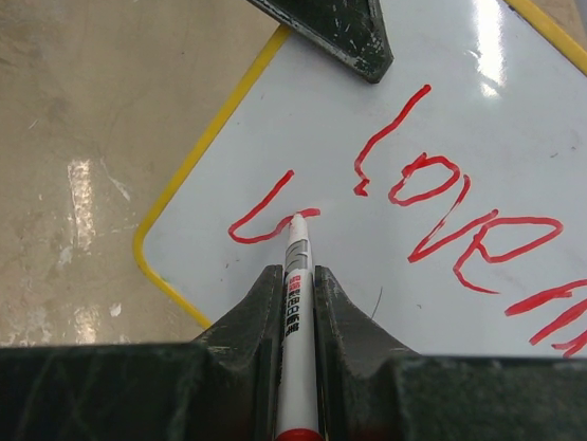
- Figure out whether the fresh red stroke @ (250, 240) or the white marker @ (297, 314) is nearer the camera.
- the white marker
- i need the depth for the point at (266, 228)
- 19.1 cm
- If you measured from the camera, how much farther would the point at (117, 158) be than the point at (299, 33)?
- 20.3 cm
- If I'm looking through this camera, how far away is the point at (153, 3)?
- 40.7 cm
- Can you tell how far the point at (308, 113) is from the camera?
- 17.5 cm
